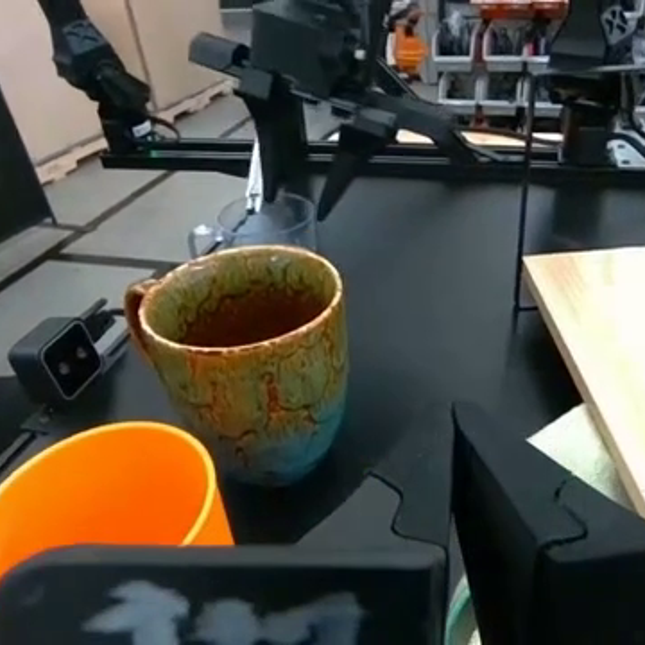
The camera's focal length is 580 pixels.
1. If the arm on the image's left takes whichever of the two is further left, which does it take, the orange mug seen at x=115, y=486 or the brown mug seen at x=264, y=384? Format: JSON
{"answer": "the orange mug"}
2. Turning the picture a quarter turn clockwise, is the brown mug seen at x=264, y=384 then below or above the orange mug seen at x=115, y=486? Format: JSON
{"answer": "below"}
